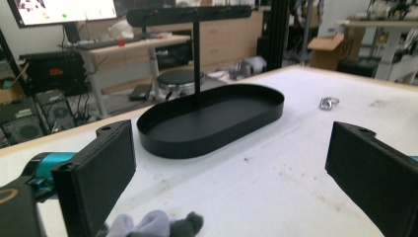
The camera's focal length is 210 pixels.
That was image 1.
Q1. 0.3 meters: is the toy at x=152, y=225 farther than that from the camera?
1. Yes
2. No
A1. 2

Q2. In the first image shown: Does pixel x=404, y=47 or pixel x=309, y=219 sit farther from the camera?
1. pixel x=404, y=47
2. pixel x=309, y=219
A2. 1

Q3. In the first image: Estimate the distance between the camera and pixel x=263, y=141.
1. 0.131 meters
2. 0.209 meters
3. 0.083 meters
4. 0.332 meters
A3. 4

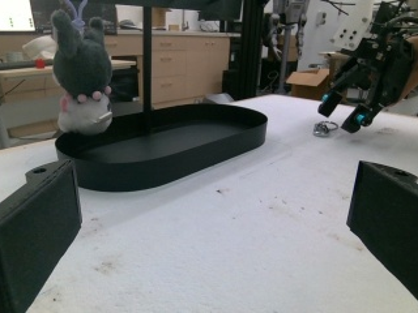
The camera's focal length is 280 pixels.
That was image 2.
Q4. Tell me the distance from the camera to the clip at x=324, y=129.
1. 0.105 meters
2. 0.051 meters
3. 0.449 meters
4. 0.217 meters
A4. 3

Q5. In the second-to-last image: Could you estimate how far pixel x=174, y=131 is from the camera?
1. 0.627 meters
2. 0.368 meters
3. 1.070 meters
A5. 2

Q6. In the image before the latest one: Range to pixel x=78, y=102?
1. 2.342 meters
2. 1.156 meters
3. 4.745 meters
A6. 1

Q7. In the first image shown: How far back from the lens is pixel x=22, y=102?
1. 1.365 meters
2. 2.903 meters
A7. 1

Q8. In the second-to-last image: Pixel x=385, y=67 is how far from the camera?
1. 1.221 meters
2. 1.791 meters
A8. 2

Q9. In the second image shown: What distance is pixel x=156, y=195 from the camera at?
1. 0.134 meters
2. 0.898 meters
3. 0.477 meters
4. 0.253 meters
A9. 4

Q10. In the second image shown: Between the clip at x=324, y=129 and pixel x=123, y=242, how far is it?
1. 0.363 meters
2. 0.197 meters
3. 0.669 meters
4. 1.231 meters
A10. 1

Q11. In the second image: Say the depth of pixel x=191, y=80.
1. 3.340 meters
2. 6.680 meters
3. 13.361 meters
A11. 1

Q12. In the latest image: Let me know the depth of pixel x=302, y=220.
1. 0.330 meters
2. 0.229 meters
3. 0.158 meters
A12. 2

